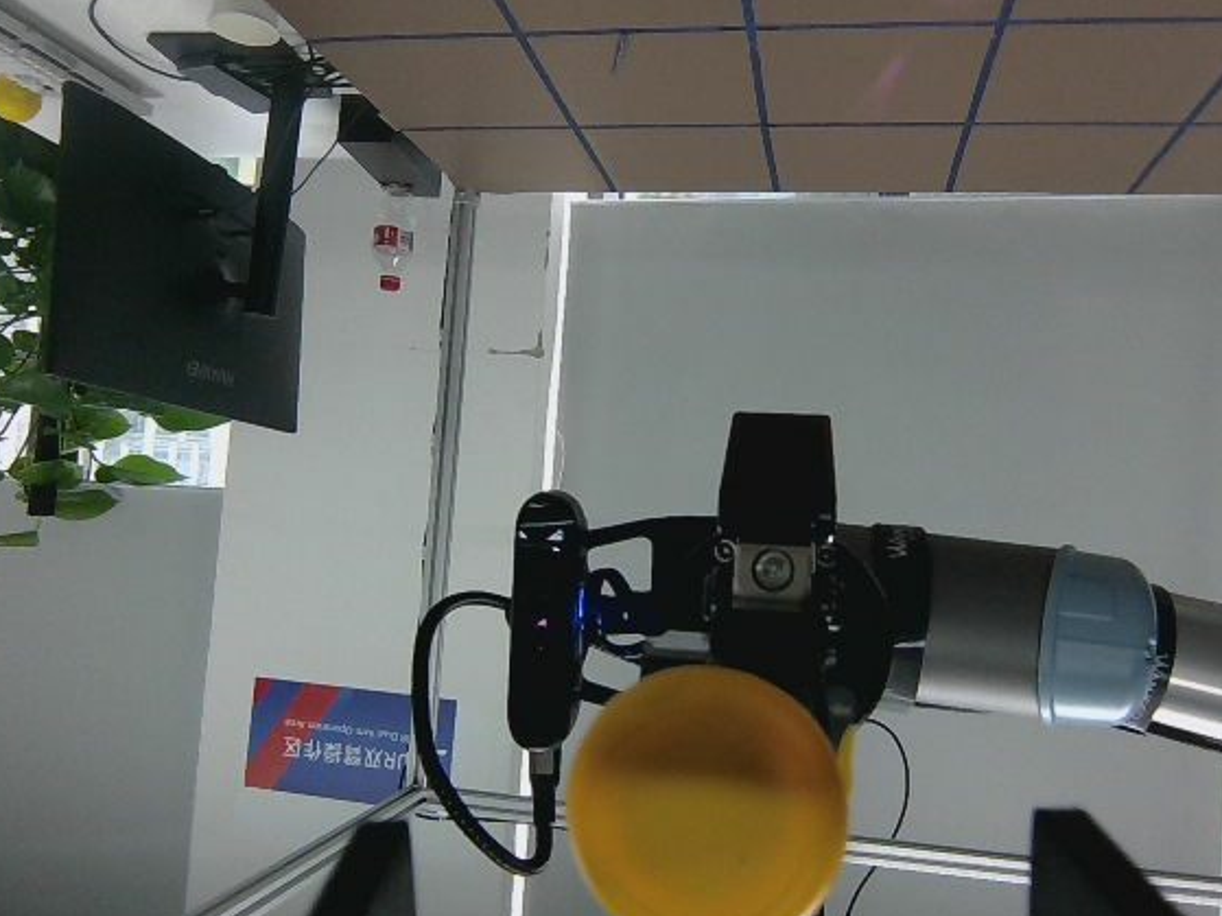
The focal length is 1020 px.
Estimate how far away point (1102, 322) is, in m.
2.39
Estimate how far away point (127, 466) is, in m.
2.94
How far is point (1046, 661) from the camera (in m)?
0.43
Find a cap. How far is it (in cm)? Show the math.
Position in the image: (705, 814)
Opposite edges: (567, 813), (844, 813)
Apparent size = 844 - 567 = 277 px
Real size: about 4.4 cm
Distance from the camera = focal length * real size / apparent size = 1020 * 4.4 / 277 = 16.2 cm
